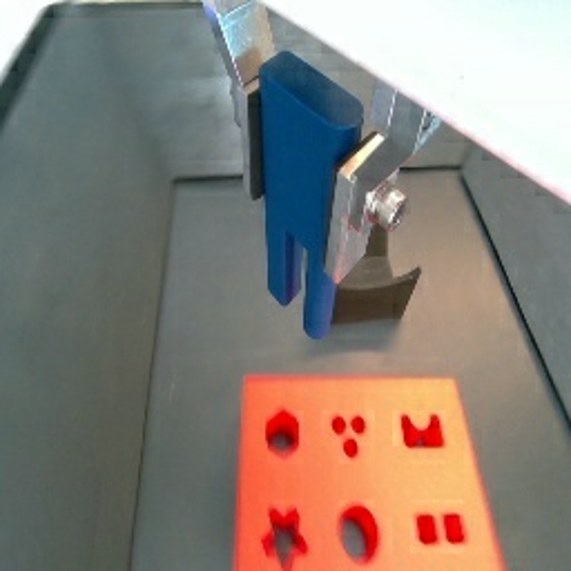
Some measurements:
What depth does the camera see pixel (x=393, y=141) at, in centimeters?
Around 10.4 cm.
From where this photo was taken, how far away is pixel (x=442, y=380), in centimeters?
Around 37.8 cm.
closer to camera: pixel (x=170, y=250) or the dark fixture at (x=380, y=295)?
The dark fixture at (x=380, y=295).
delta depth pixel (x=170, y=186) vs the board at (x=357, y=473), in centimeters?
Around 23.1 cm.
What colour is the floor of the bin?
Grey.
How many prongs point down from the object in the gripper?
There are two prongs pointing down.
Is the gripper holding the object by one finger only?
No, between two fingers.
